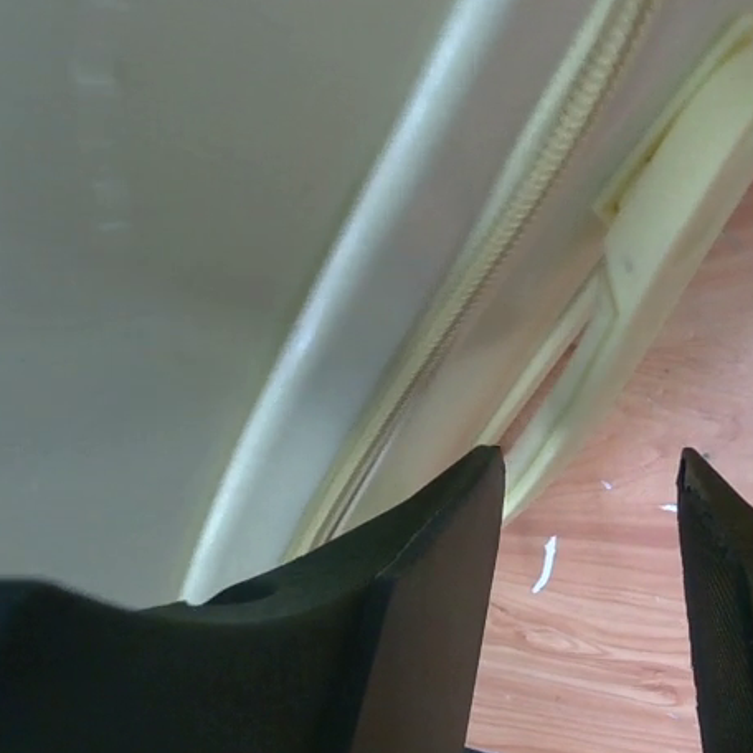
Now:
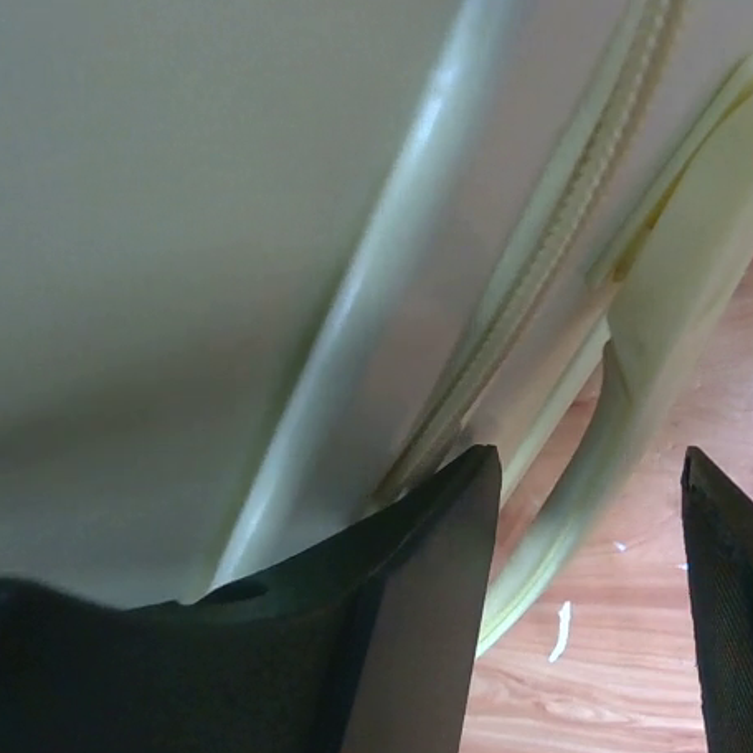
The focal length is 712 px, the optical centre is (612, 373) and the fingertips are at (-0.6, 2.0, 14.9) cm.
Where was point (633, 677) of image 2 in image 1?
[608, 611]
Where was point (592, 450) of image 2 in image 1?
[578, 362]
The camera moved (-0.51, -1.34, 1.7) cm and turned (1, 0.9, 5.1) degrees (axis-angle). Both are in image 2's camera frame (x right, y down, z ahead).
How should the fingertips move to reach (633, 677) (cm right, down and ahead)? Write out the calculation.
Same point in image 1: (608, 611)
Lens distortion: small
Without the rotation = (608, 611) rotated by (-1, -0.9, -5.1) degrees = (619, 625)
Disparity in y = 625 - 677 = -52 px
Pixels from centre = 625 - 373 = 252 px
Depth = (focal length × move down - pixels from centre × move ahead) / disparity = (712 × (-1.34) - 252 × 1.7) / (-52) = (-954.08 - 428.4) / (-52) = -1382.48 / (-52) = 26.6 cm
Right of the camera = (x - centre x) × depth / focal length = (633 - 612) × 26.6 / 712 = 0.8 cm
Down from the camera = (y - centre y) × depth / focal length = (677 - 373) × 26.6 / 712 = 11.4 cm
From the fingertips = (right, down, depth) - fingertips = (0.8, 11.4, 26.6) - (-0.6, 2.0, 14.9) = (1.4, 9.4, 11.7) cm
Between the fingers? no
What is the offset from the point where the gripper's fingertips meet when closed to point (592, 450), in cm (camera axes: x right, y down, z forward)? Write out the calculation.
Same point in image 1: (578, 362)
Lens distortion: small
Without the rotation = (578, 362) rotated by (-1, -0.9, -5.1) degrees = (567, 378)
Disparity in y = 378 - 450 = -72 px
Pixels from centre = 378 - 373 = 5 px
Depth = (focal length × move down - pixels from centre × move ahead) / disparity = (712 × (-1.34) - 5 × 1.7) / (-72) = (-954.08 - 8.5) / (-72) = -962.58 / (-72) = 13.4 cm
Right of the camera = (x - centre x) × depth / focal length = (592 - 612) × 13.4 / 712 = -0.4 cm
Down from the camera = (y - centre y) × depth / focal length = (450 - 373) × 13.4 / 712 = 1.4 cm
From the fingertips = (right, down, depth) - fingertips = (-0.4, 1.4, 13.4) - (-0.6, 2.0, 14.9) = (0.2, -0.6, -1.5) cm
Between the fingers? maybe
